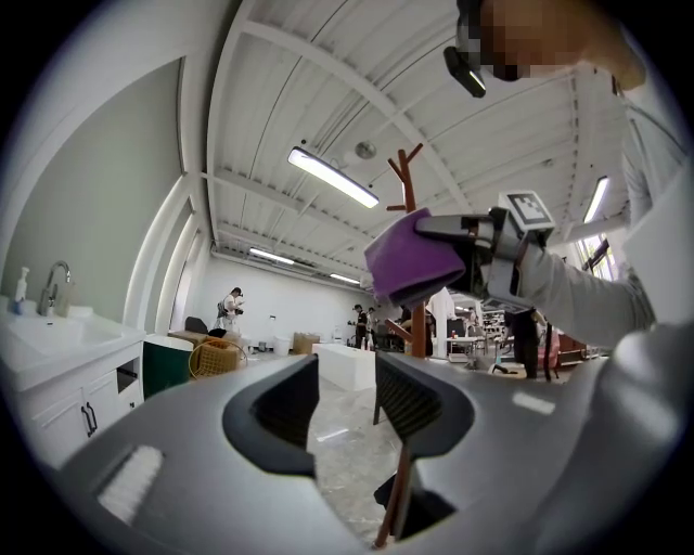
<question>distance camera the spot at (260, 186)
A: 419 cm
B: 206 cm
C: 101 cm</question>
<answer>B: 206 cm</answer>
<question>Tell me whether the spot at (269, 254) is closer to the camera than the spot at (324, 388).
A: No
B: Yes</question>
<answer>A: No</answer>
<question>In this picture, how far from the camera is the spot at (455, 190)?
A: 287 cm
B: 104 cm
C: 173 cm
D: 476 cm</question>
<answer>C: 173 cm</answer>
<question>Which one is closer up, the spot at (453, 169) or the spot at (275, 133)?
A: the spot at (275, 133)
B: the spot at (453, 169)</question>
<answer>A: the spot at (275, 133)</answer>
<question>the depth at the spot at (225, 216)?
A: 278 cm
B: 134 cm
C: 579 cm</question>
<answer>A: 278 cm</answer>
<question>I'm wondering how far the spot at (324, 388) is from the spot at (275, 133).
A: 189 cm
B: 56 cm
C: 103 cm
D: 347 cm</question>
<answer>D: 347 cm</answer>
